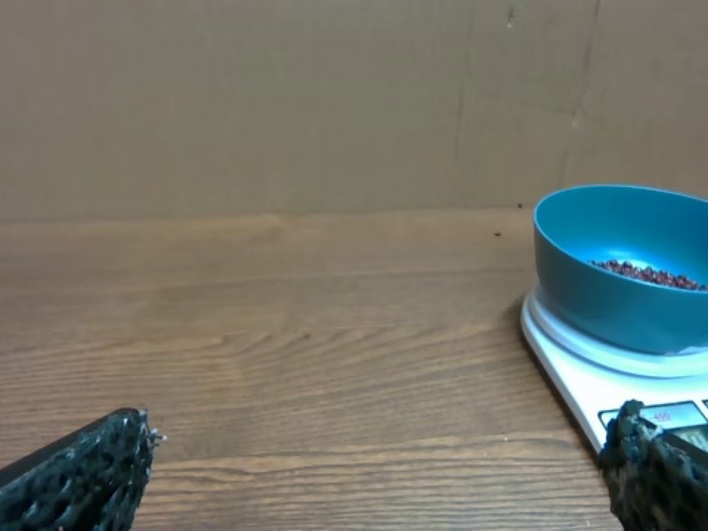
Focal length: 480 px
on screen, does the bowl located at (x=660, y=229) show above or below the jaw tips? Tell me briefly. The bowl located at (x=660, y=229) appears above the jaw tips in the picture.
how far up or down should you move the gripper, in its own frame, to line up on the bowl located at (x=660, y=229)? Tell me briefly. Shift 0.077m down.
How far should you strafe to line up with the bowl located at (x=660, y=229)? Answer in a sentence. Laterally, the bowl located at (x=660, y=229) lies away from the gripper tips by 0.233m right.
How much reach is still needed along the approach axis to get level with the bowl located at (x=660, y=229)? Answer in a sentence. Along the gripper's pointing direction, the bowl located at (x=660, y=229) lies ahead of the fingertips by 0.307m.
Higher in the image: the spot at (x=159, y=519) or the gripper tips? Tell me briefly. The gripper tips are higher in the image.
